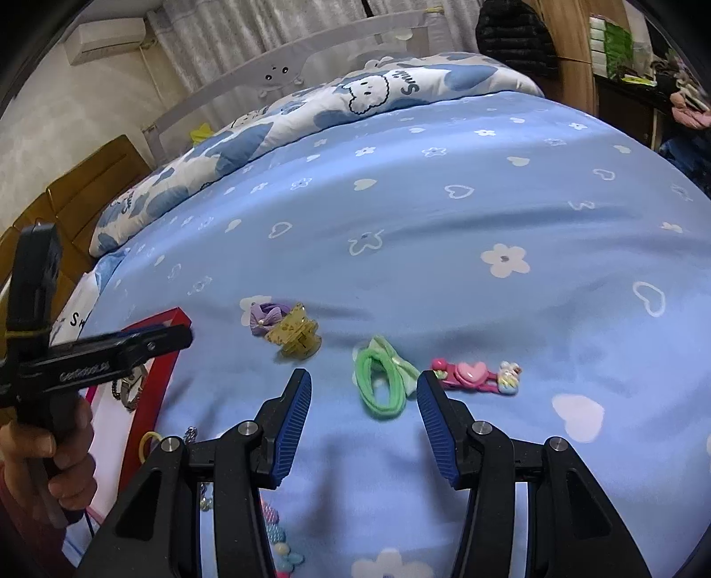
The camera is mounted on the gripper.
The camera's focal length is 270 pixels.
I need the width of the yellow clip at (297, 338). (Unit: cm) About 3.7 cm, judging by the image.
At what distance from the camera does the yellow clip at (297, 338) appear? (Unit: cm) It's roughly 20.5 cm from the lens.
